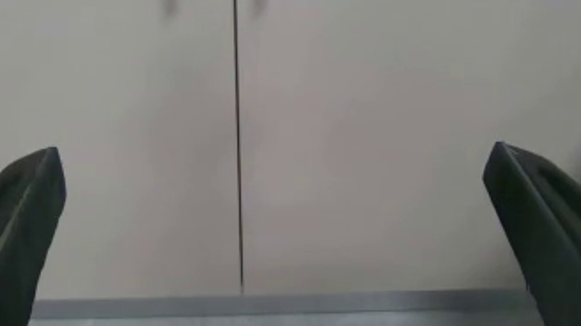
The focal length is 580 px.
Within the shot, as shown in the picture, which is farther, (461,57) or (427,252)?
(427,252)

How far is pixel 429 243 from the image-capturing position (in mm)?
780

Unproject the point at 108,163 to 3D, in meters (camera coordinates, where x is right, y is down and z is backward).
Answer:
(-0.210, 0.001, -0.651)

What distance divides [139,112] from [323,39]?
0.681 ft

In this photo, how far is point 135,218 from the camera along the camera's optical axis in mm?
708

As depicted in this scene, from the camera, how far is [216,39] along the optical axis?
569mm

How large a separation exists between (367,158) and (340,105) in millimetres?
83

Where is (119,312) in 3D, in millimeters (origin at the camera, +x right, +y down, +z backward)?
(-283, 247, -920)

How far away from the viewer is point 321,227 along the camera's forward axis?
29.37 inches

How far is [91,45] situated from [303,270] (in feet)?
1.363

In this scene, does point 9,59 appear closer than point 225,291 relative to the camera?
Yes

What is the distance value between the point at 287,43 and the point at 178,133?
15.8 centimetres

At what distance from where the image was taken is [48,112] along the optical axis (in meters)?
0.601

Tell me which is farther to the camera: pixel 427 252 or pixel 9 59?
pixel 427 252

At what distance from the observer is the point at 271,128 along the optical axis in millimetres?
642

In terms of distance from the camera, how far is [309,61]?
0.593 meters

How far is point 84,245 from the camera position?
72.9 centimetres

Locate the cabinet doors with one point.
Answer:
(238, 61)
